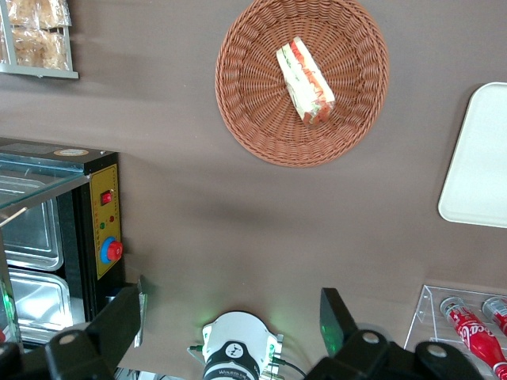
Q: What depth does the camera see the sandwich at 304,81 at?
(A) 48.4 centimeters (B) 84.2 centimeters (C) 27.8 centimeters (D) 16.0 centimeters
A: (A) 48.4 centimeters
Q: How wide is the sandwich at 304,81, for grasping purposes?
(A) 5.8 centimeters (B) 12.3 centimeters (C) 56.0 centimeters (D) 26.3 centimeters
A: (A) 5.8 centimeters
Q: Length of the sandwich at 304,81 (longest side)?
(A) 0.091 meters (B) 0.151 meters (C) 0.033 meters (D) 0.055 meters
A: (B) 0.151 meters
